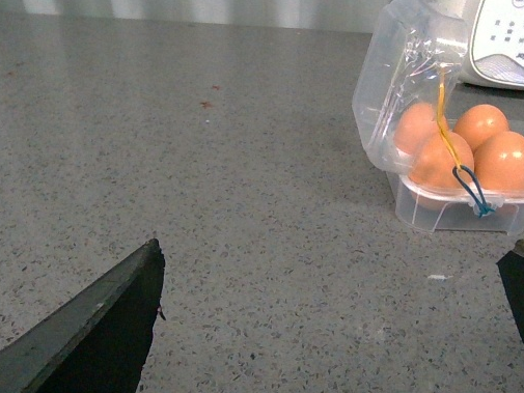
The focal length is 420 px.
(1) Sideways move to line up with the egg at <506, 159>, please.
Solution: Something like 12.5 centimeters right.
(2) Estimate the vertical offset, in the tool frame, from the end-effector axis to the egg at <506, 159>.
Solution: Go 5.6 centimeters down.
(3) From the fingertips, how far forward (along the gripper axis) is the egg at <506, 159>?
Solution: I'd say 15.0 centimeters.
